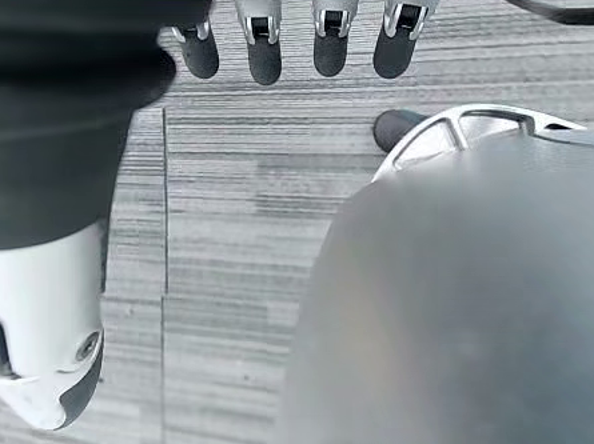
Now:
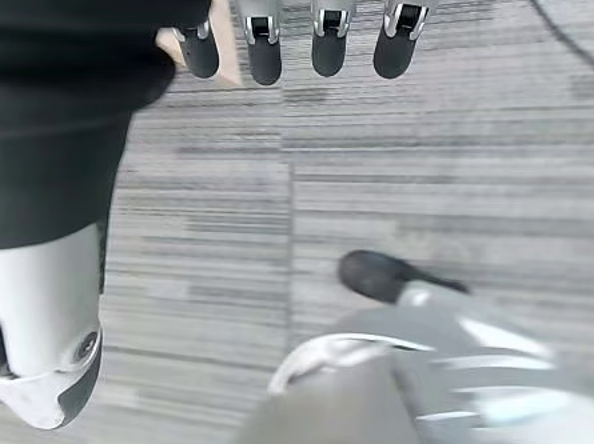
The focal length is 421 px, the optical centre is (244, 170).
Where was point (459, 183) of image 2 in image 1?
[305, 122]
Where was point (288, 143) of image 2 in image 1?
hidden
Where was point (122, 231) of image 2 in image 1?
hidden
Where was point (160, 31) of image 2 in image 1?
on the gripper
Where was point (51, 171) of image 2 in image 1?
on the gripper
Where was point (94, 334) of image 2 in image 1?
on the gripper
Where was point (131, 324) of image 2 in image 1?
hidden
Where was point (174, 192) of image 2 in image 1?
hidden
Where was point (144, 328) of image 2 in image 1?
hidden
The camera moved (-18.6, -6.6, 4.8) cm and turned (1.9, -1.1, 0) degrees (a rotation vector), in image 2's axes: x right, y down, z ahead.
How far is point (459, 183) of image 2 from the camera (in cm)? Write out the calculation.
Same point in image 1: (305, 122)
Lens distortion: small
With the camera's turn undone = (305, 122) rotated by (-1.9, 1.1, 0) degrees = (313, 136)
Shift in x = 313 - 459 = -146 px
Pixels from centre = 313 - 244 = 69 px
Depth = (focal length * move right - pixels from centre * move ahead) / shift = (421 * (-18.6) - 69 * 4.8) / (-146) = (-7830.6 - 331.2) / (-146) = -8161.8 / (-146) = 55.9 cm
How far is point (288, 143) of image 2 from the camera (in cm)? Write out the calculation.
Same point in image 1: hidden, so can't triangulate
Depth by eye: about 63.1 cm
